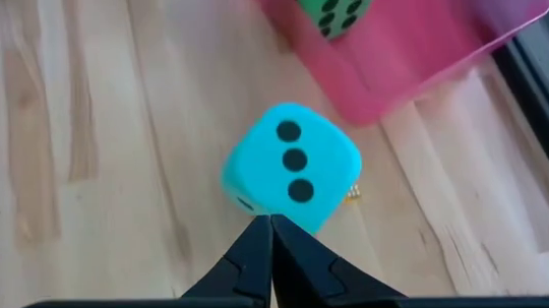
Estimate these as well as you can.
### Are the fingers to the right of the pink tray at (419,38)?
No

### Which direction, right or left, takes the gripper closer to the green die at (334,11)?
Right

### Someone wants to drag the teal die at (292,169) to the pink tray at (419,38). Do they drag it right or left in the picture?
Right

### To get the teal die at (292,169) onto the pink tray at (419,38), is the required image direction down or up?
Up

### The teal die at (292,169) stays put; to reach it, must the pink tray at (419,38) move farther from the camera or closer to it?
Closer

### relative to the green die at (334,11), is the teal die at (292,169) down or up in the photo
Down

